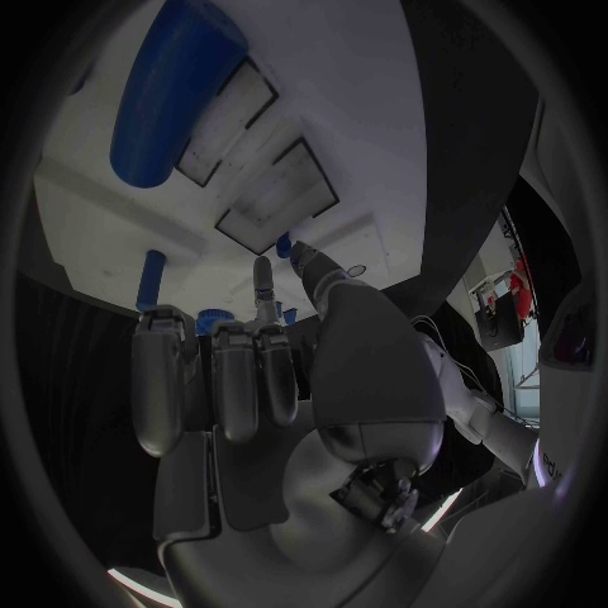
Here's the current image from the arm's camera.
1. Of the spot at pixel 236,260 and the spot at pixel 281,188, which lies nearer to the camera?
The spot at pixel 281,188.
2. Of the spot at pixel 234,200 and the spot at pixel 271,250, which lies nearer to the camera?
The spot at pixel 234,200.
3. Of the spot at pixel 170,265 and the spot at pixel 446,286, which lies nearer to the camera?
The spot at pixel 170,265.
4. distance from camera to the spot at pixel 267,198? No need to be exact. Say it as you would aloud.
Nine centimetres.
5. Now find how far the spot at pixel 271,250 is from the spot at pixel 267,198. No need to be exact. Say it as you would aloud.
Six centimetres.
6. How far is the spot at pixel 446,286 from the spot at pixel 236,260? No need to be exact. Say it as you would aloud.
Forty-two centimetres.
7. How far from the spot at pixel 170,265 is the spot at pixel 234,200? No need to be exact. Say it as you would aloud.
Nine centimetres.
